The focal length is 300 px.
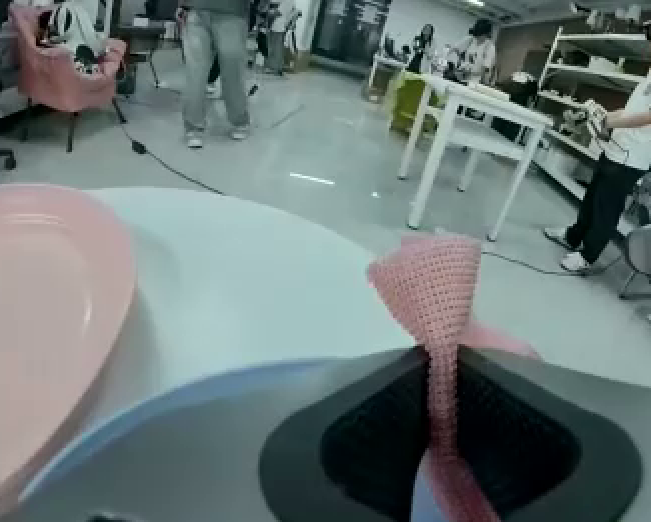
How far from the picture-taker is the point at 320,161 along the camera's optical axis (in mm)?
2134

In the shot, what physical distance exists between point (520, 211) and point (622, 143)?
3.291ft

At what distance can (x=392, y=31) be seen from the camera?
4373 mm

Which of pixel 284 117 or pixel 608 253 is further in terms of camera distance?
pixel 284 117

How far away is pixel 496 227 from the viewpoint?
1.563m

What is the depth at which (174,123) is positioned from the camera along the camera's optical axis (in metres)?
2.261

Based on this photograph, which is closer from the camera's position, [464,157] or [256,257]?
[256,257]

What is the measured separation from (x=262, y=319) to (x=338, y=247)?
0.105 m

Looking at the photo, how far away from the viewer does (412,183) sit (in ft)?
6.848

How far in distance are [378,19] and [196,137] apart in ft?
14.932

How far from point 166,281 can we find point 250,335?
80 mm

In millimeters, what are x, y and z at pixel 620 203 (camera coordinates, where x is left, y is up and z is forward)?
(-1662, 266, 1167)

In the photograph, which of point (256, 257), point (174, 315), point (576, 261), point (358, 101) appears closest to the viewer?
point (174, 315)

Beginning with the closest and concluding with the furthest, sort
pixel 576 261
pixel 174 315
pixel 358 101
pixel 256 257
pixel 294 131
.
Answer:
pixel 174 315 → pixel 256 257 → pixel 576 261 → pixel 294 131 → pixel 358 101

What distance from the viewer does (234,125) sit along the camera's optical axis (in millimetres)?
2143

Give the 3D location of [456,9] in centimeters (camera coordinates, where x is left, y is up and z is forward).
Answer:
(-194.3, 432.0, 370.6)

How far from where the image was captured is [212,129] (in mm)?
2284

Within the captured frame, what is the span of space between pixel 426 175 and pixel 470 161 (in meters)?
0.853

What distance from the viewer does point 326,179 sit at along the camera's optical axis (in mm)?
1936

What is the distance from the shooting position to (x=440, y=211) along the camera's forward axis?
1809mm

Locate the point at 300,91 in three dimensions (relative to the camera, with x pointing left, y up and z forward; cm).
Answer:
(47.1, 232.4, 394.7)

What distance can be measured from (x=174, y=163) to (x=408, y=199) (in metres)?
1.450

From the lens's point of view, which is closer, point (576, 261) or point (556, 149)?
point (576, 261)
